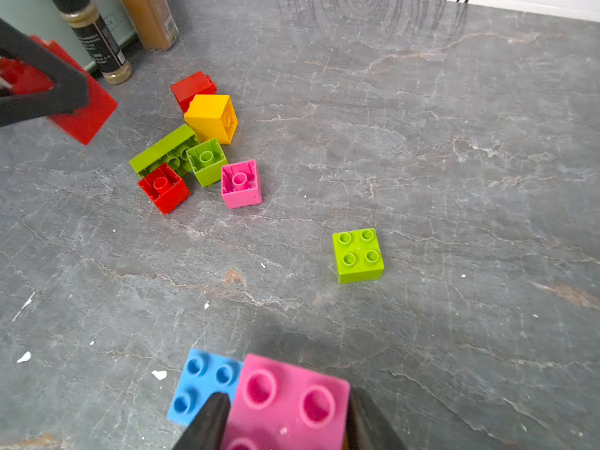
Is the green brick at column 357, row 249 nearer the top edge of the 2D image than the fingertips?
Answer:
Yes.
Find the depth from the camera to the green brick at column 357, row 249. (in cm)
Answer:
20.0 centimeters.
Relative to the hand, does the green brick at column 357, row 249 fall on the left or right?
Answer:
Right.
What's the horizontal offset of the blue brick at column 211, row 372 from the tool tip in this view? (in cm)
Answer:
3.2 centimeters to the left.
